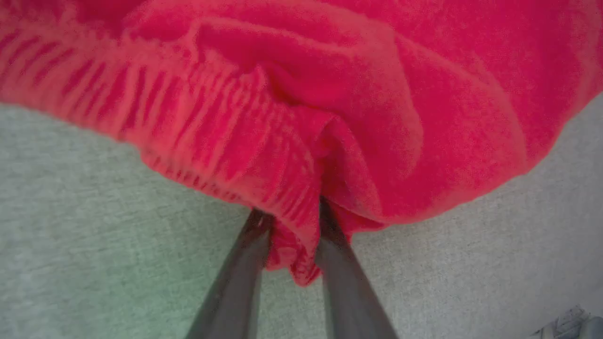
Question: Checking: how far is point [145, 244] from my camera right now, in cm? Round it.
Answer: approx. 8cm

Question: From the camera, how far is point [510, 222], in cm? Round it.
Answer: approx. 12cm

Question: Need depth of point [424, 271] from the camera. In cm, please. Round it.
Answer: approx. 11cm

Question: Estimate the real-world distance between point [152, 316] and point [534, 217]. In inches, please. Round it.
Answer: approx. 8in

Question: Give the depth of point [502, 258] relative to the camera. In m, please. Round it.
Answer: approx. 0.13m

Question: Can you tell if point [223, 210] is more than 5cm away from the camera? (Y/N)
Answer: Y

